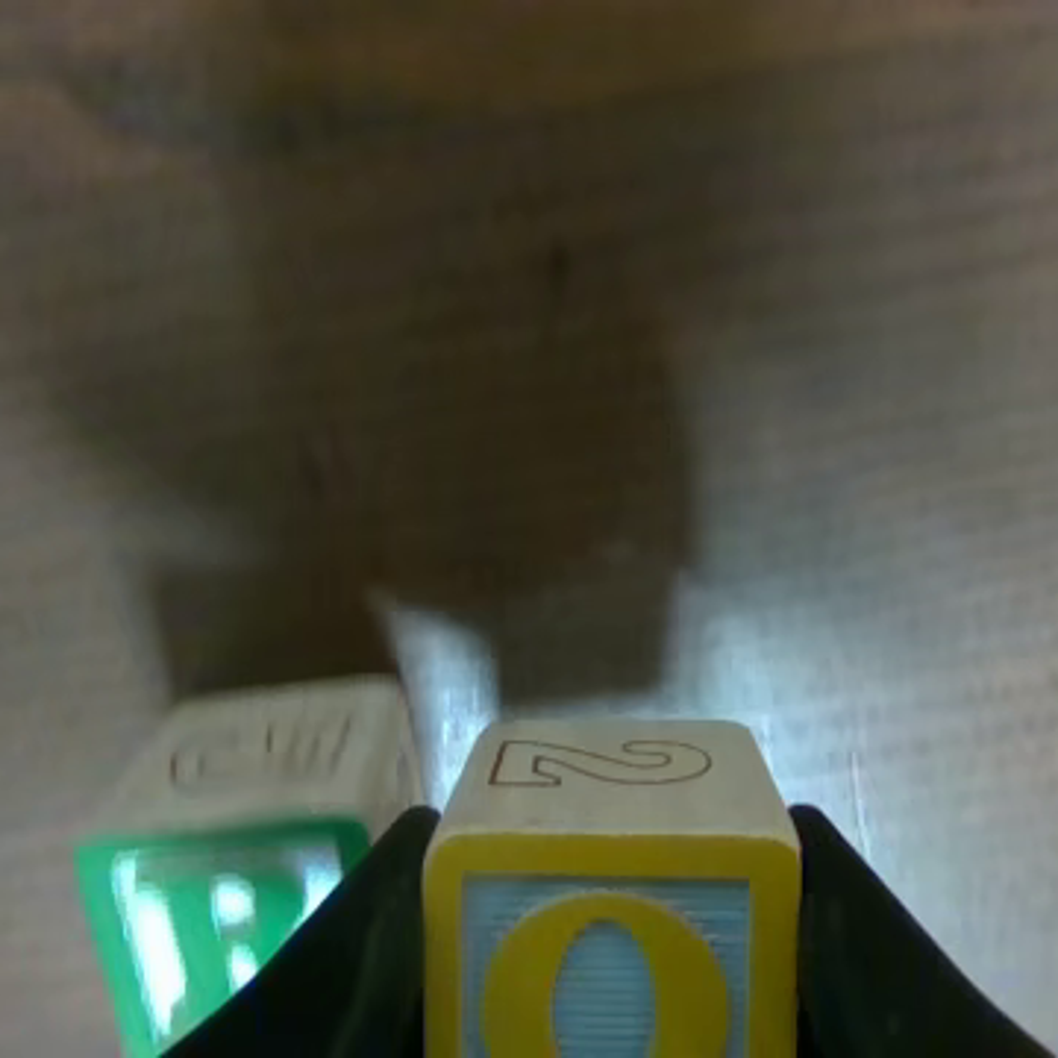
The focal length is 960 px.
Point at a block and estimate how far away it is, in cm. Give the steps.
Position in the image: (615, 853)
Edge pixels: (424, 889), (797, 889)
Apparent size = 797 - 424 = 373 px
Physical size: about 2.8 cm
Distance = focal length * physical size / apparent size = 960 * 2.8 / 373 = 7.2 cm
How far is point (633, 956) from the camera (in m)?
0.07
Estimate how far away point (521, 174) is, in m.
0.11
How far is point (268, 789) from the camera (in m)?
0.10
